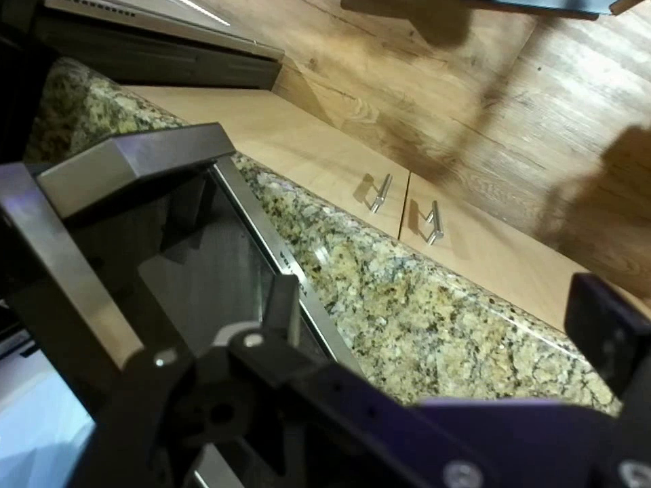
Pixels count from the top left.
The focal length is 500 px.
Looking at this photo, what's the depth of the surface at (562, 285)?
897 millimeters
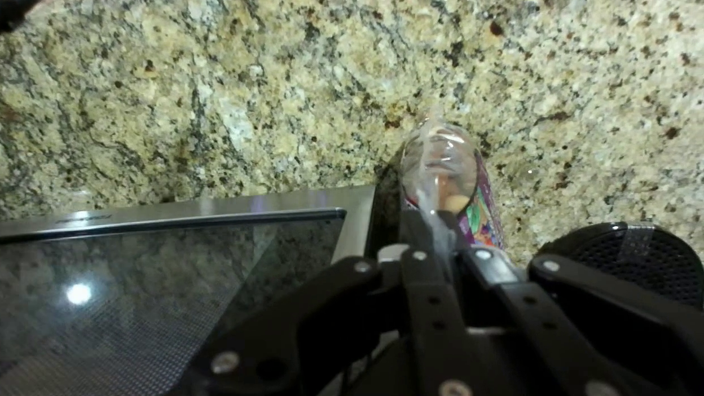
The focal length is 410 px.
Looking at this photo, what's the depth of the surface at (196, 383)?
79 millimeters
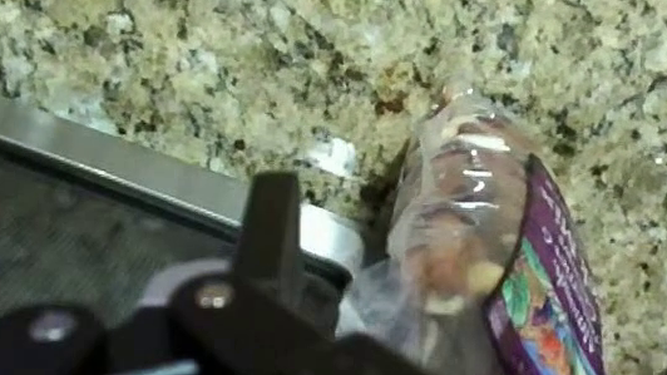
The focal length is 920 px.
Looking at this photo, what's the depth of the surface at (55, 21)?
377 millimeters
